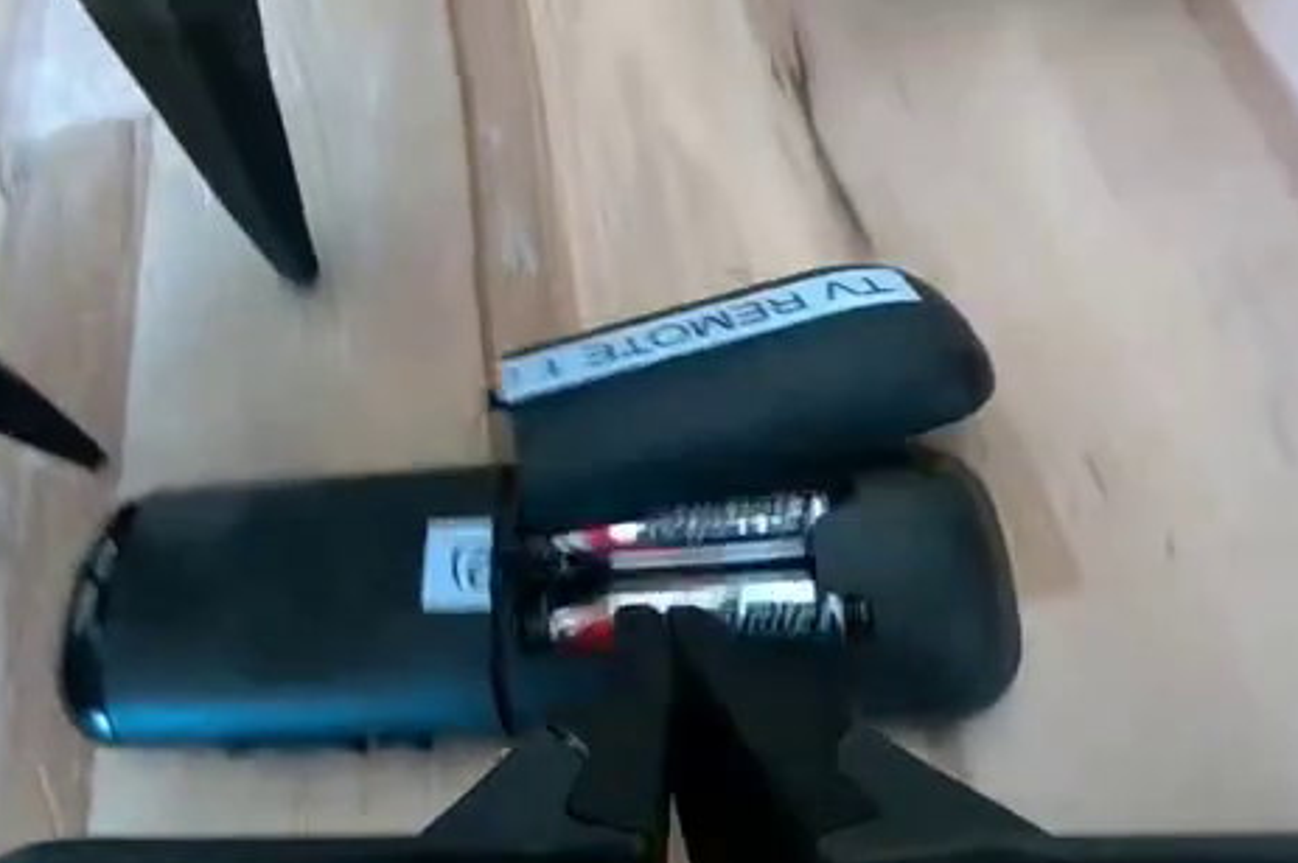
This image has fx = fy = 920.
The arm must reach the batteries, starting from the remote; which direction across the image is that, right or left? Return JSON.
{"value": "right"}
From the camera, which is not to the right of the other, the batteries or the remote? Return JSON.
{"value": "the remote"}
